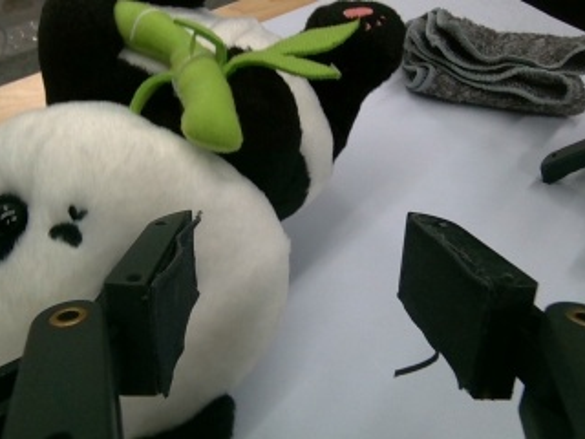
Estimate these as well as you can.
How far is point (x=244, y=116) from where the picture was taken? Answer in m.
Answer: 0.152 m
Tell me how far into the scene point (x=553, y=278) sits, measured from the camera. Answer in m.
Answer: 0.259 m
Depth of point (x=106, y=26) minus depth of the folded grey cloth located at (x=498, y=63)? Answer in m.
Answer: -0.174 m
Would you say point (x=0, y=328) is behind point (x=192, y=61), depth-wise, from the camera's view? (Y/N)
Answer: N
